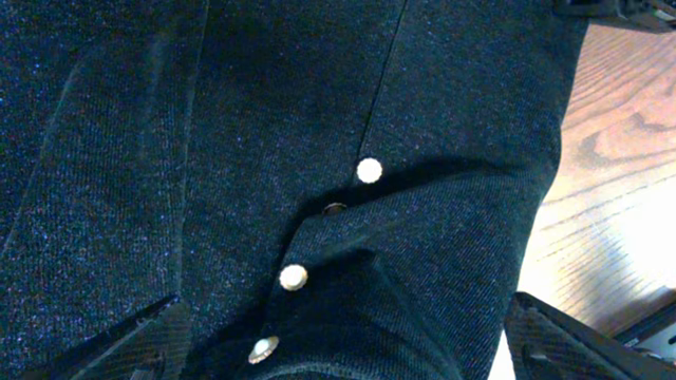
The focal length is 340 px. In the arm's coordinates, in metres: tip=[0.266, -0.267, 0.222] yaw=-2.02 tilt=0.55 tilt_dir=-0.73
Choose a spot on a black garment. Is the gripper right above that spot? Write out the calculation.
Black garment: at (198, 114)
Spot straight below the gripper: (301, 247)
Error right in the image ≈ -0.091 m
Error up in the image ≈ 0.112 m
Image right, in the arm's axes = (cos(yaw), sin(yaw)) = (cos(-2.02), sin(-2.02)) = (-0.434, -0.901)
Image up, in the arm's axes = (-sin(yaw), cos(yaw)) = (0.901, -0.434)
Move = error right * image right + error up * image up = -0.091 * (-0.434, -0.901) + 0.112 * (0.901, -0.434) = (0.140, 0.033) m
Goal = tip + move = (0.266, -0.267) + (0.140, 0.033) = (0.406, -0.234) m
Distance to move = sqrt(0.140^2 + 0.033^2) = 0.144 m
Lined up (within 0.02 m)? 0.144 >= 0.02, so no
